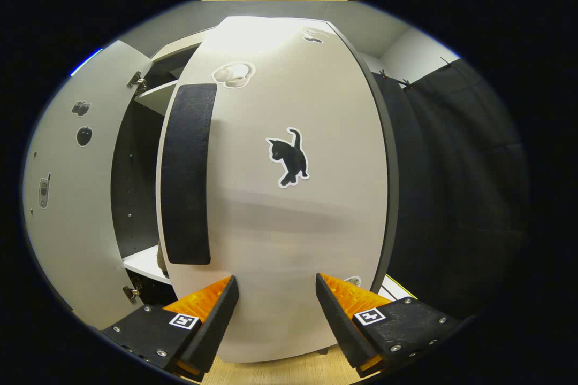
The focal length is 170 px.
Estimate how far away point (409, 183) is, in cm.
57.8
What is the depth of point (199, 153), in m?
0.114
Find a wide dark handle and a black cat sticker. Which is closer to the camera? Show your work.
Wide dark handle: at (188, 170), depth ~ 11.4 cm
Black cat sticker: at (290, 158), depth ~ 14.0 cm
Compare the depths: 11.4 < 14.0
Closer to the camera: wide dark handle
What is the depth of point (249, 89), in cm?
13.4
